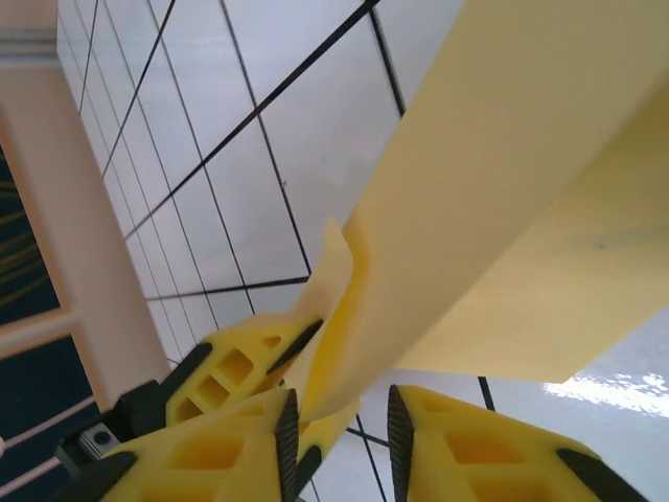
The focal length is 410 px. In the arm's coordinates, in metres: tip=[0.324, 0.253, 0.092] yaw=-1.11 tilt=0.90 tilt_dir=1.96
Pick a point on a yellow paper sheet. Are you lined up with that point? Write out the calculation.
Yellow paper sheet: at (533, 83)
Where the gripper would land, going straight down: (526, 296)
Offset right in the image: about -0.006 m
Offset up in the image: about 0.067 m
Image right, in the arm's axes = (cos(yaw), sin(yaw)) = (cos(-1.11), sin(-1.11)) = (0.445, -0.896)
Image up, in the arm's axes = (-sin(yaw), cos(yaw)) = (0.896, 0.445)
Move = offset right * image right + offset up * image up = -0.006 * (0.445, -0.896) + 0.067 * (0.896, 0.445) = (0.057, 0.035) m
Goal = tip + move = (0.324, 0.253) + (0.057, 0.035) = (0.381, 0.288) m
Distance to move = sqrt(0.057^2 + 0.035^2) = 0.067 m
Lined up (within 0.02 m)? 0.067 >= 0.02, so no
